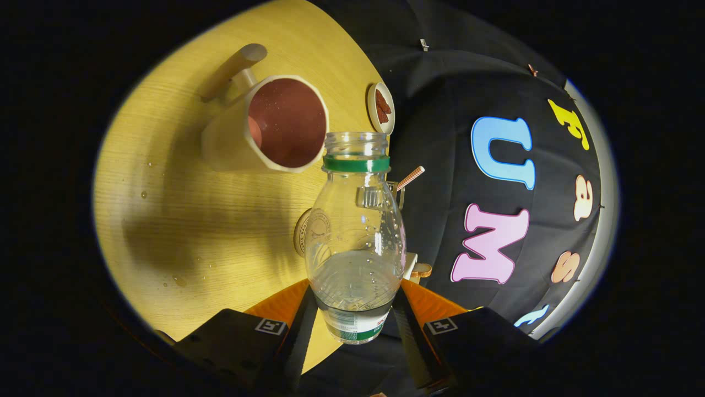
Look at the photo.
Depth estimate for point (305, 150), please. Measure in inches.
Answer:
About 5 in.
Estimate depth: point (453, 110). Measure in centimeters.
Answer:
About 59 cm.
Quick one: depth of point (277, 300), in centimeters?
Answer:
About 10 cm.
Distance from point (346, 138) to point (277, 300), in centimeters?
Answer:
About 12 cm.
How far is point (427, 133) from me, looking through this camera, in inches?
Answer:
About 25 in.
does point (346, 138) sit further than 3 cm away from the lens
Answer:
Yes.
